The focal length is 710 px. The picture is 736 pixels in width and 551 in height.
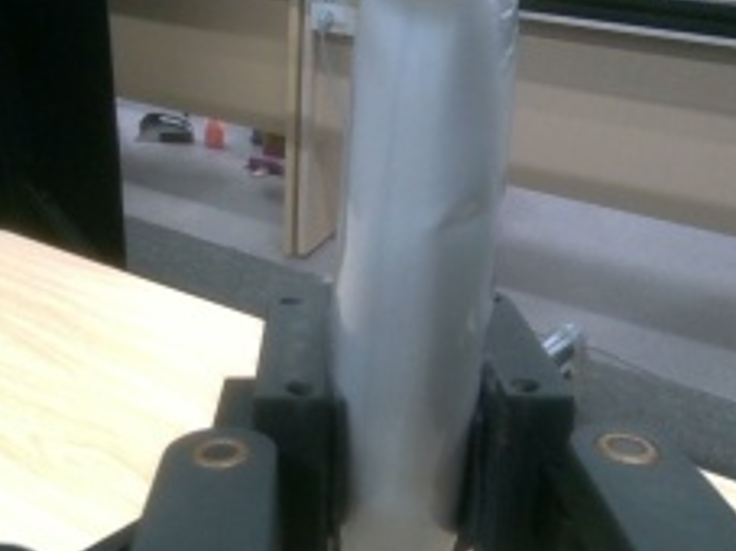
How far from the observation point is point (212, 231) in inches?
79.24

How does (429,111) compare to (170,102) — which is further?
(170,102)

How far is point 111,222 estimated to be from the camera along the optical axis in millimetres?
1425

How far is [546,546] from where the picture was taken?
7.7 cm

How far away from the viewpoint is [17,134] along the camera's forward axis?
1.380 m

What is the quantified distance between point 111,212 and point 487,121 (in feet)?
4.769

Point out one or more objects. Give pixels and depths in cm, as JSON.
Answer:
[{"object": "pale grey tube", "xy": [423, 196], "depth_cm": 7.0}]

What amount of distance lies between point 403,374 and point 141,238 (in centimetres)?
198.5

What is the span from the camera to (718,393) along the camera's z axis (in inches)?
61.70

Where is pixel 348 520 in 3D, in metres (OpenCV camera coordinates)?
(-0.002, 0.029, 0.082)

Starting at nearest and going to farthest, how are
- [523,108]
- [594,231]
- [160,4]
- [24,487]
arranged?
[24,487]
[523,108]
[160,4]
[594,231]

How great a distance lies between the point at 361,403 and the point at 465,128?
0.031 metres

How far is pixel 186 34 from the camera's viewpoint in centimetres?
174.9

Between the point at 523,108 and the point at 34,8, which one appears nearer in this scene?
the point at 34,8

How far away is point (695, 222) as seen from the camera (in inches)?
58.03

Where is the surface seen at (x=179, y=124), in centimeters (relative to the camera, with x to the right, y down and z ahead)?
(-70.9, -56.7, 262.0)

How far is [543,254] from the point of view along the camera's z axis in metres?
2.072

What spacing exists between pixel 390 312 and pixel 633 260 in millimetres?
2141
